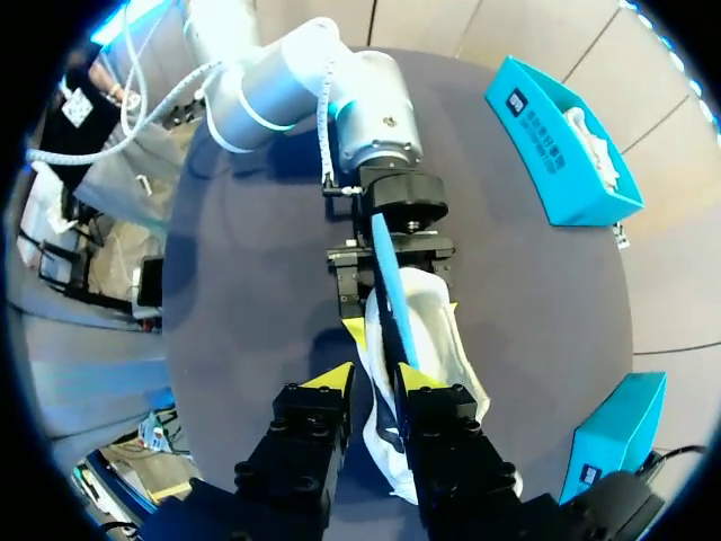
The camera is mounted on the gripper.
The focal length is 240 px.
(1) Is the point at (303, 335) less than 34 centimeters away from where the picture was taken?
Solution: Yes.
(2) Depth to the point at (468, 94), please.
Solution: Approx. 40.4 centimeters.
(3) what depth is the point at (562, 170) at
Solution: Approx. 28.1 centimeters.
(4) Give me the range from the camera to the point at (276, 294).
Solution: Approx. 26.0 centimeters.
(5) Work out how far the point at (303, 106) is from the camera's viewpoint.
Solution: Approx. 18.2 centimeters.
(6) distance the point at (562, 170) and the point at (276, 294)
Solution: Approx. 48.0 centimeters.
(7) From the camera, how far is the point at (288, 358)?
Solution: Approx. 24.6 centimeters.
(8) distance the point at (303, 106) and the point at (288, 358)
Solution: Approx. 27.1 centimeters.
